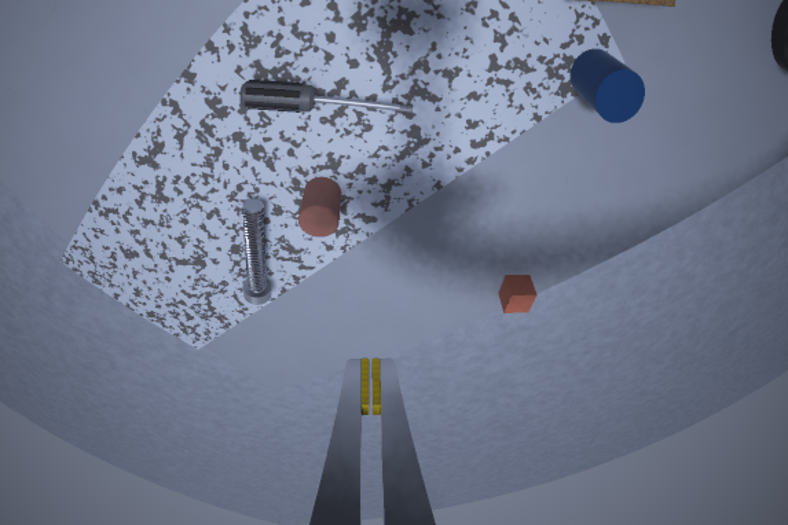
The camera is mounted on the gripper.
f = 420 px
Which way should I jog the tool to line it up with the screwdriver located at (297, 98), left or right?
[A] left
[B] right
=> A
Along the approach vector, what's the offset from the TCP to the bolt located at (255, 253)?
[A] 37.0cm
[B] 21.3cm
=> B
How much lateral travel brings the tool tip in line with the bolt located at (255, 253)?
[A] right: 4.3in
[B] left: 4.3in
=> B
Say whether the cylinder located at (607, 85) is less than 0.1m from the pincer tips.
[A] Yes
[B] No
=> B
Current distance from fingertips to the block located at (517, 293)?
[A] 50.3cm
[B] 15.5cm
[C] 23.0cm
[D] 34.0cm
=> D
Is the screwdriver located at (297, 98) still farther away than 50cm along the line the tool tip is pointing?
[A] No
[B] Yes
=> A
